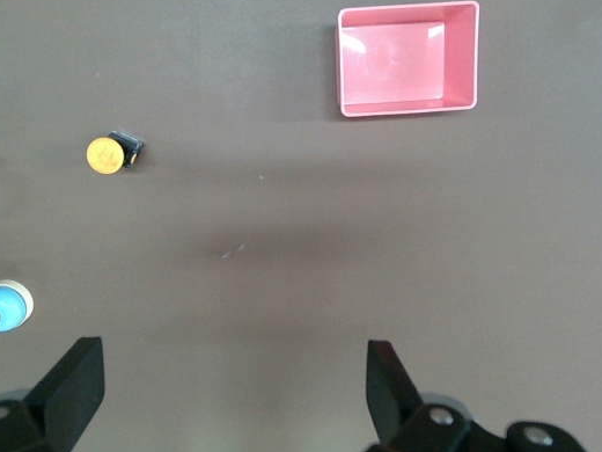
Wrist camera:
How far must the end effector move forward until its tips are level with the yellow button located at (107, 154)?

316 millimetres

If the end effector should aim straight at the yellow button located at (107, 154), what in-plane move is needed?

left 156 millimetres, up 59 millimetres

